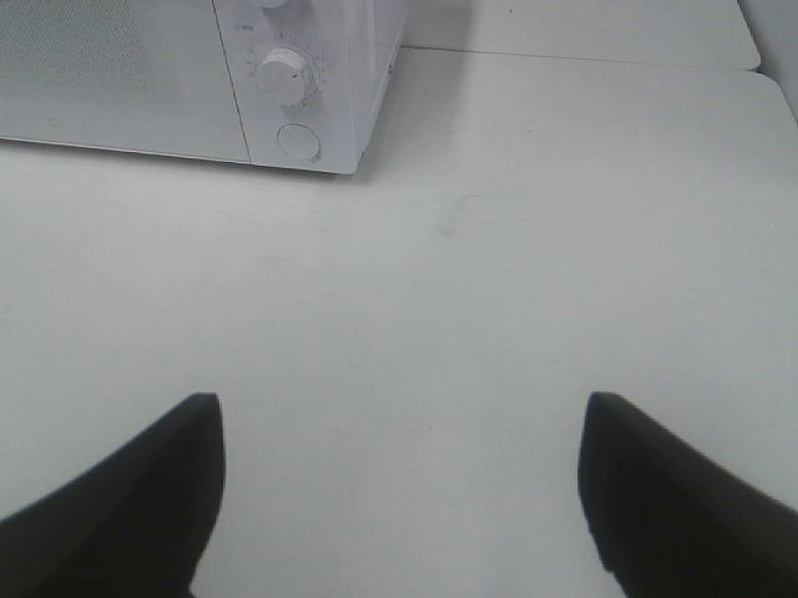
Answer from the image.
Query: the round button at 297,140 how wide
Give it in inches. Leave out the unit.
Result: 1.4
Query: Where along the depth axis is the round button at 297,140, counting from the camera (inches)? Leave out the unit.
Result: 20.1
